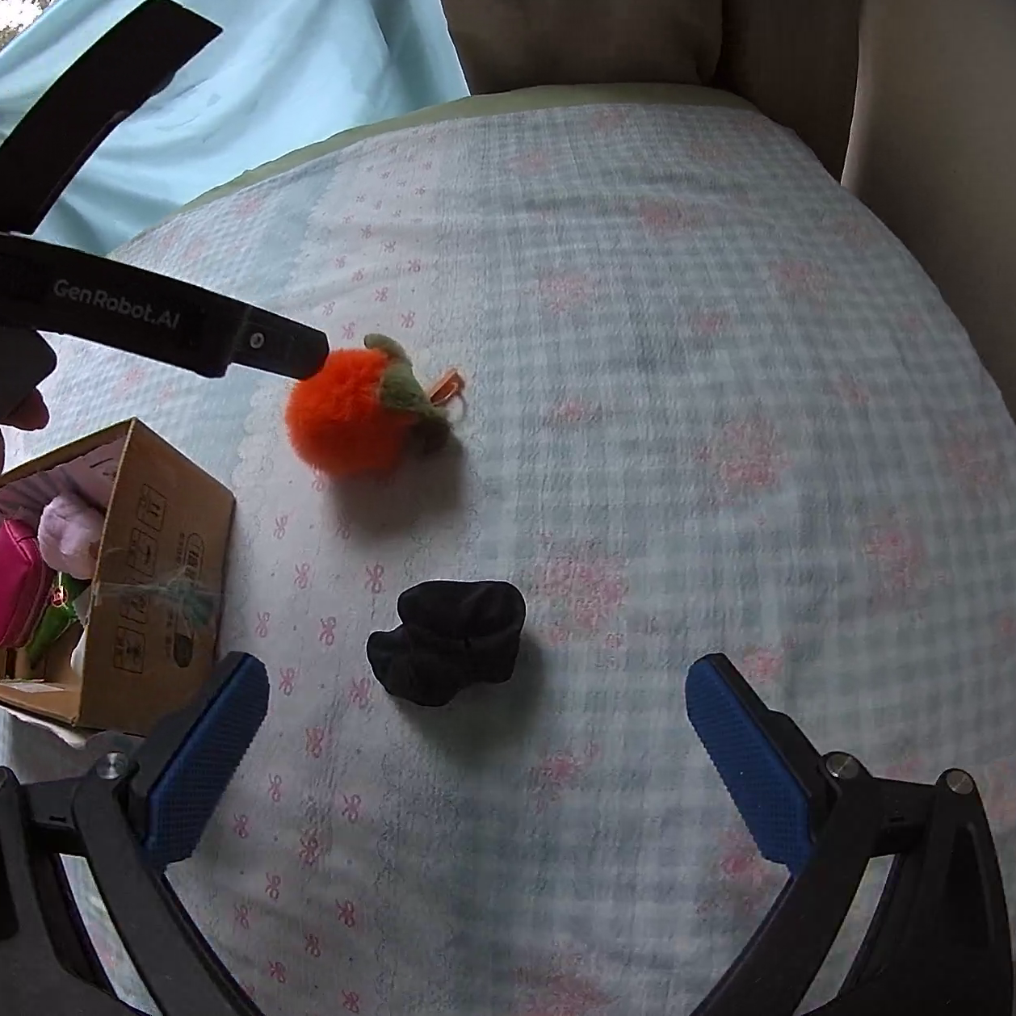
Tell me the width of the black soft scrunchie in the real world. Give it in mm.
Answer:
~53 millimeters
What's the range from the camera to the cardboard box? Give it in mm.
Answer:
~223 millimeters
